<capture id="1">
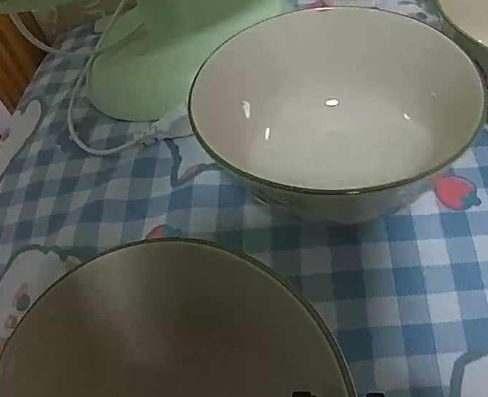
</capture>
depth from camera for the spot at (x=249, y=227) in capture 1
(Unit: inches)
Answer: about 9.2 inches
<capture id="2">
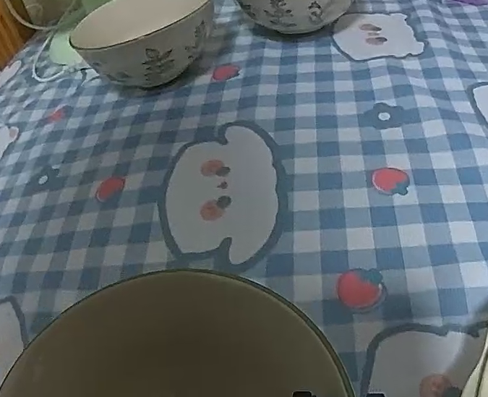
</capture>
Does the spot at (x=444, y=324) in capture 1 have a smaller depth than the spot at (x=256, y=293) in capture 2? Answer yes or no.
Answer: no
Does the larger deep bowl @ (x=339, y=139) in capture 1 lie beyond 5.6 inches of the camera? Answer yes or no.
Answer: yes
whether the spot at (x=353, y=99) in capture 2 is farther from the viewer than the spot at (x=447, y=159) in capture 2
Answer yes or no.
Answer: yes
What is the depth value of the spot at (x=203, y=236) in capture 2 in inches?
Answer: about 10.3 inches
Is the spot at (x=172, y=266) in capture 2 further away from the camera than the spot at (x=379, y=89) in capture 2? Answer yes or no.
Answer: no
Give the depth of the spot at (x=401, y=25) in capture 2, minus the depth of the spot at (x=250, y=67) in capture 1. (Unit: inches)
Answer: 6.7 inches
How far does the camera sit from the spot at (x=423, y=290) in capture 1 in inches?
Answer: about 7.6 inches
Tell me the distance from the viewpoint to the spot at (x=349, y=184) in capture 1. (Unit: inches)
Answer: about 8.1 inches
